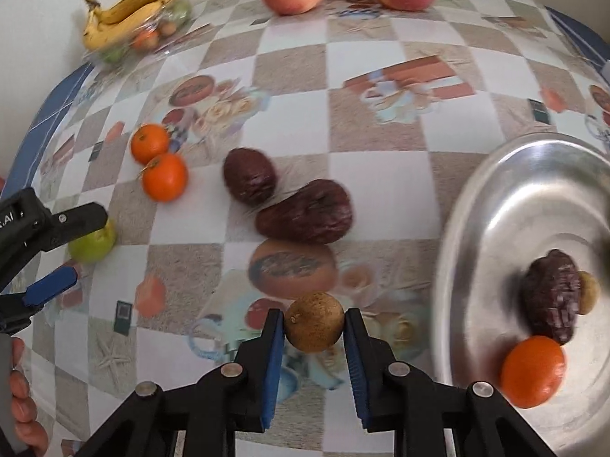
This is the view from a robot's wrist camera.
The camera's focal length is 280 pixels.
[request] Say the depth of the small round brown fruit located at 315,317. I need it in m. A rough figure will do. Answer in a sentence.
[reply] The camera sees the small round brown fruit located at 315,317 at a depth of 0.11 m.
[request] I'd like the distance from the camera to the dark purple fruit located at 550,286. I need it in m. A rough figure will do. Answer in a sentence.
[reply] The camera depth at the dark purple fruit located at 550,286 is 0.11 m.
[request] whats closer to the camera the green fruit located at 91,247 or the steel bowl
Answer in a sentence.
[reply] Between the steel bowl and the green fruit located at 91,247, the nearer to the camera turns out to be the steel bowl.
